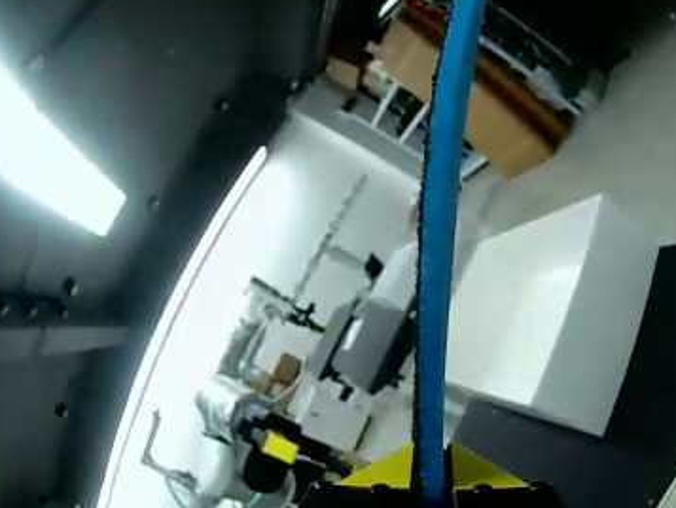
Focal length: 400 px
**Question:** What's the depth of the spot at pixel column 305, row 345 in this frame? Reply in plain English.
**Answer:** Relative to the camera, the spot at pixel column 305, row 345 sits at a depth of 451.8cm.

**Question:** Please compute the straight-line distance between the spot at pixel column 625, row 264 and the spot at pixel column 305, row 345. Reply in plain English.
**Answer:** In the real scene, the spot at pixel column 625, row 264 and the spot at pixel column 305, row 345 are separated by 427.8cm, point to point.

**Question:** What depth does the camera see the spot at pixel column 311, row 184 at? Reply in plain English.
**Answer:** From where the picture was taken, the spot at pixel column 311, row 184 is about 505.1cm away.

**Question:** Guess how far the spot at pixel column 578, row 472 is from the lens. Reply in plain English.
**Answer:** Seen from the camera, the spot at pixel column 578, row 472 lies at a depth of 39.5cm.

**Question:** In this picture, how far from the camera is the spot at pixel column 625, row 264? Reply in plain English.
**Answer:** The distance from the camera to the spot at pixel column 625, row 264 is 43.7cm.

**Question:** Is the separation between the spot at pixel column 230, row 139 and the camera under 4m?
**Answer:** No.

